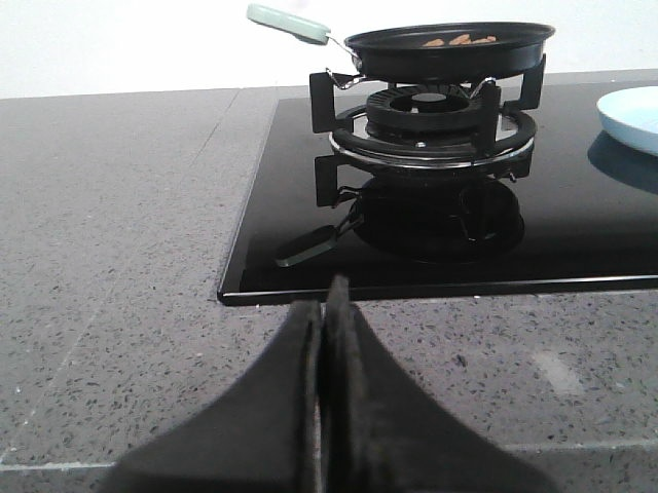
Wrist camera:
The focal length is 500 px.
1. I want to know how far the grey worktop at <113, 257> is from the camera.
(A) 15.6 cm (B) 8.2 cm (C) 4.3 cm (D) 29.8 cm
D
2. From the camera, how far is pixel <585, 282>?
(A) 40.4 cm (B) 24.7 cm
B
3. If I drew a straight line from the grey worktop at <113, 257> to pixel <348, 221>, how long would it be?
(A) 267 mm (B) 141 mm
B
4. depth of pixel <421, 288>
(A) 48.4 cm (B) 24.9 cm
B
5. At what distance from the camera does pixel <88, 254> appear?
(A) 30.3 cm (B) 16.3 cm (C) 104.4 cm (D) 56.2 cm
A
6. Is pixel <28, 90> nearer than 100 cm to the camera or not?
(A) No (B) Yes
B
